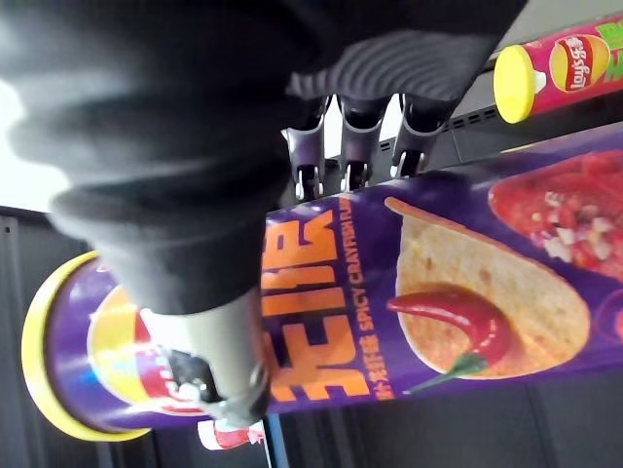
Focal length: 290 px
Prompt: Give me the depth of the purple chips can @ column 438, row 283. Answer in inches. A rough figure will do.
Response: 3 in

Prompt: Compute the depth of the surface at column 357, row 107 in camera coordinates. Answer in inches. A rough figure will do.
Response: 4 in

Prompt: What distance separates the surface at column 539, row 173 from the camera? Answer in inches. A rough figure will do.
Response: 4 in

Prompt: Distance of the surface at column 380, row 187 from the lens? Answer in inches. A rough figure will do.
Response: 4 in

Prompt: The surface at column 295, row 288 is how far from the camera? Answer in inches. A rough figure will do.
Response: 4 in

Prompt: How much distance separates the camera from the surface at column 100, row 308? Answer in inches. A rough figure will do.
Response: 4 in

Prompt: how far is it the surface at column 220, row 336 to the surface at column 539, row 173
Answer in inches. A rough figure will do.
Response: 4 in

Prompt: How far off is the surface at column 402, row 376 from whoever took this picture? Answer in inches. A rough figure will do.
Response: 4 in

